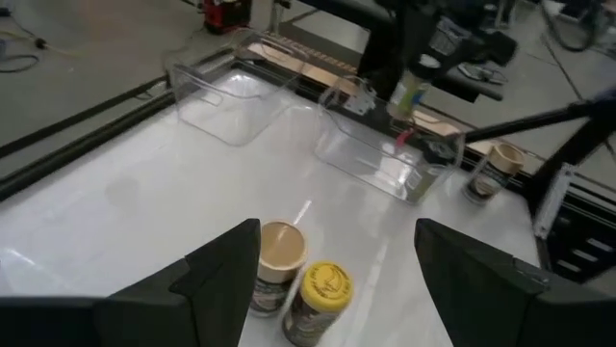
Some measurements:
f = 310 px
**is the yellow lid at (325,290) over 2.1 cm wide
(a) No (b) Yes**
(b) Yes

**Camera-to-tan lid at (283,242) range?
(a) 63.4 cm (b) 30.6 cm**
(b) 30.6 cm

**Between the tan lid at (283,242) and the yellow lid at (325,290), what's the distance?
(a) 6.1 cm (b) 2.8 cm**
(a) 6.1 cm

